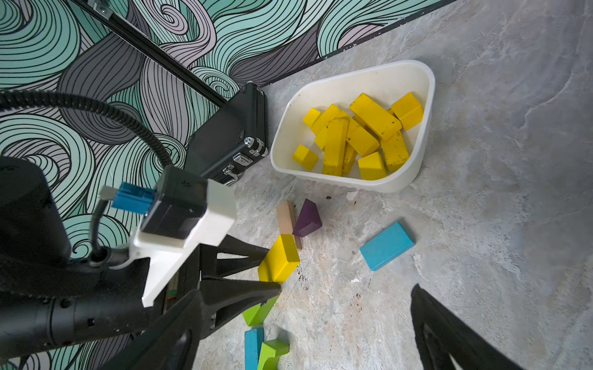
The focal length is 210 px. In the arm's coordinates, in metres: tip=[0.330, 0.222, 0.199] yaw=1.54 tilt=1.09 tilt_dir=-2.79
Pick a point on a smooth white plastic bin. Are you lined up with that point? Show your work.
Smooth white plastic bin: pixel (388, 81)
Going straight down, the gripper lands at: (403, 305)
Error right in the picture ≈ 0.047 m (as if seen from straight overhead; perspective puts the point's pixel left of the landing spot)
Error up in the picture ≈ 0.265 m
Picture right, in the arm's axes = (cos(yaw), sin(yaw)) = (cos(1.54), sin(1.54)) = (0.031, 1.000)
Picture up, in the arm's axes = (-sin(yaw), cos(yaw)) = (-1.000, 0.031)
Move = error right * picture right + error up * picture up = 0.047 * (0.031, 1.000) + 0.265 * (-1.000, 0.031) = (-0.264, 0.055) m
Goal = tip + move = (0.330, 0.222) + (-0.264, 0.055) = (0.066, 0.277) m
Distance to move = sqrt((-0.264)^2 + 0.055^2) = 0.270 m
Lined up (within 0.02 m)? 0.270 >= 0.02, so no
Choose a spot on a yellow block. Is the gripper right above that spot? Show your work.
Yellow block: pixel (281, 261)
Going straight down, the gripper lands at: (403, 305)
Error right in the picture ≈ -0.073 m
Error up in the picture ≈ 0.032 m
Picture right, in the arm's axes = (cos(yaw), sin(yaw)) = (cos(1.54), sin(1.54)) = (0.031, 1.000)
Picture up, in the arm's axes = (-sin(yaw), cos(yaw)) = (-1.000, 0.031)
Move = error right * picture right + error up * picture up = -0.073 * (0.031, 1.000) + 0.032 * (-1.000, 0.031) = (-0.034, -0.072) m
Goal = tip + move = (0.330, 0.222) + (-0.034, -0.072) = (0.296, 0.150) m
Distance to move = sqrt((-0.034)^2 + (-0.072)^2) = 0.080 m
Lined up (within 0.02 m)? 0.080 >= 0.02, so no
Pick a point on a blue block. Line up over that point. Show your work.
Blue block: pixel (392, 242)
Going straight down, the gripper lands at: (403, 305)
Error right in the picture ≈ 0.004 m
Error up in the picture ≈ 0.062 m
Picture right, in the arm's axes = (cos(yaw), sin(yaw)) = (cos(1.54), sin(1.54)) = (0.031, 1.000)
Picture up, in the arm's axes = (-sin(yaw), cos(yaw)) = (-1.000, 0.031)
Move = error right * picture right + error up * picture up = 0.004 * (0.031, 1.000) + 0.062 * (-1.000, 0.031) = (-0.062, 0.006) m
Goal = tip + move = (0.330, 0.222) + (-0.062, 0.006) = (0.268, 0.228) m
Distance to move = sqrt((-0.062)^2 + 0.006^2) = 0.062 m
Lined up already (within 0.02 m)? 0.062 >= 0.02, so no
